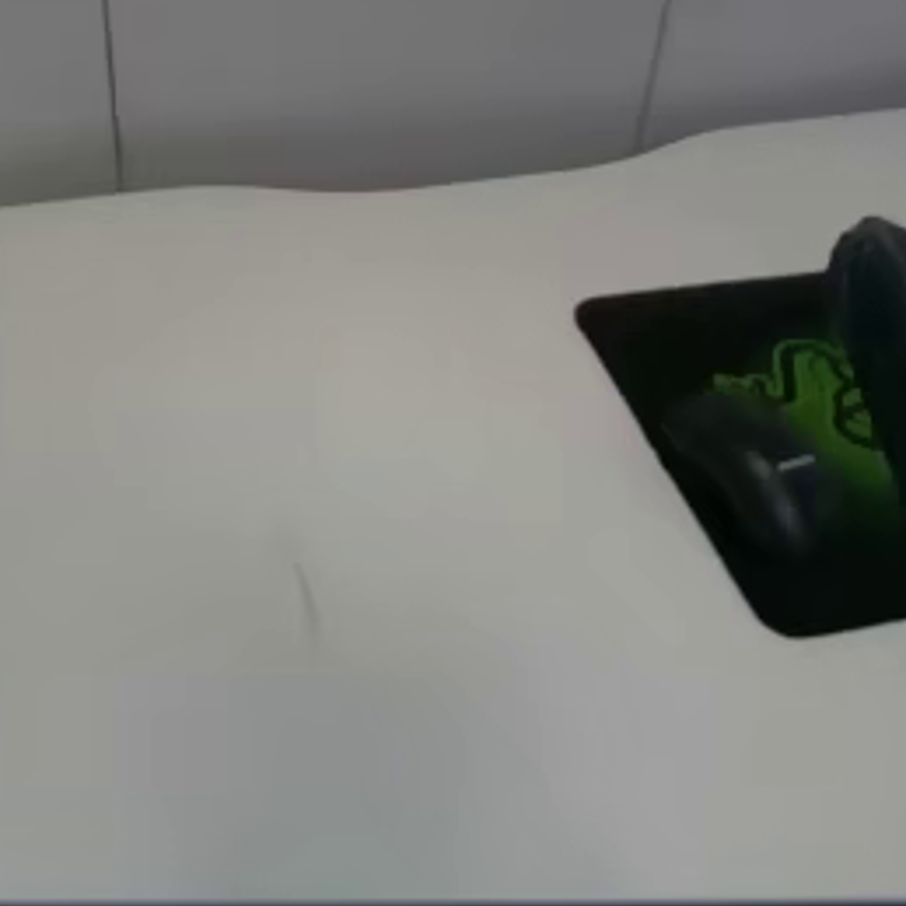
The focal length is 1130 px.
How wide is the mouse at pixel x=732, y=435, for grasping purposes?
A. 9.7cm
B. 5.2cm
B

